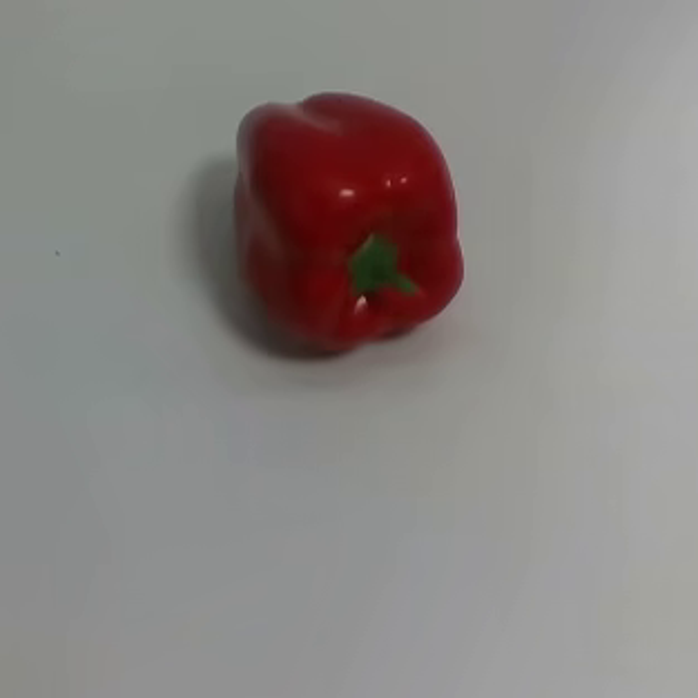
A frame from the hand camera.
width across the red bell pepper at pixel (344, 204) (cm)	7
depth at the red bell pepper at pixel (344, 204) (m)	0.43
